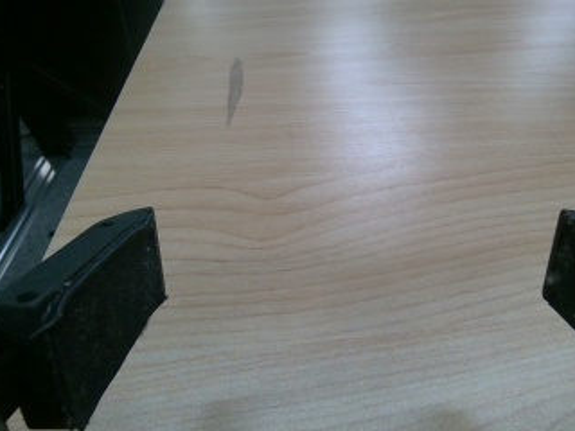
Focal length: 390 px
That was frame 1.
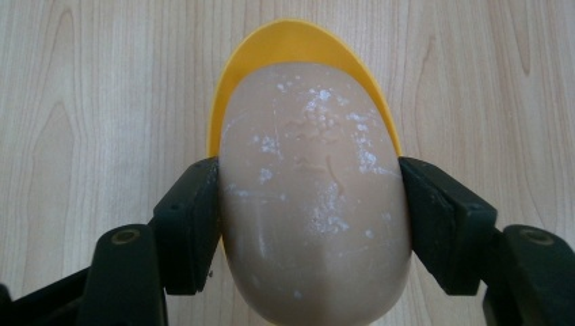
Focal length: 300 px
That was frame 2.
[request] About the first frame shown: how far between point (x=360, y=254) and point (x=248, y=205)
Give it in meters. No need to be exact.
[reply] 0.06 m.
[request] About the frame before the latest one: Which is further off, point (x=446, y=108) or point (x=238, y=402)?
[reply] Point (x=446, y=108).
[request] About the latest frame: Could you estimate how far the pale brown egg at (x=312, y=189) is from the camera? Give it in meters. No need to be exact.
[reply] 0.07 m.
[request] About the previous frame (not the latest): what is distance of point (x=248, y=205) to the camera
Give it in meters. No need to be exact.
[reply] 0.20 m.
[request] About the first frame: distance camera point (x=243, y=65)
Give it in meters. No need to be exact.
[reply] 0.31 m.
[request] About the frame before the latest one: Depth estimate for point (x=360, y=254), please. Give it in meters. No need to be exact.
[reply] 0.17 m.
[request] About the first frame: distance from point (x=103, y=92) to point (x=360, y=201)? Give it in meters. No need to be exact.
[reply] 1.46 m.
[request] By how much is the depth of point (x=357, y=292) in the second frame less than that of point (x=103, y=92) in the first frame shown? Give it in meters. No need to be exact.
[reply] 1.34 m.
